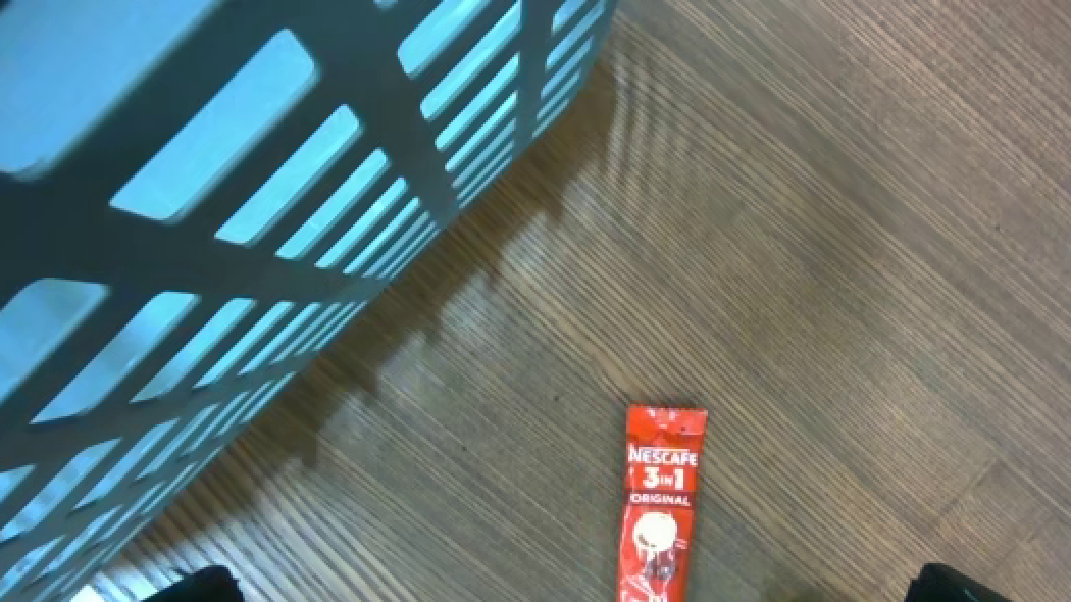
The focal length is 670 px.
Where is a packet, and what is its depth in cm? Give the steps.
Pixel: (666, 429)
Opposite edges: (620, 568), (684, 576)
Size in pixels = √((684 − 620)² + (576 − 568)²) = 64 px
True size ≈ 2.8 cm
Distance = focal length × true size ÷ size in pixels = 670 × 2.8 ÷ 64 = 29.3 cm
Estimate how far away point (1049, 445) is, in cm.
30.1
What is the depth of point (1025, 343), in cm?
30.0
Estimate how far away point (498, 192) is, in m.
0.29
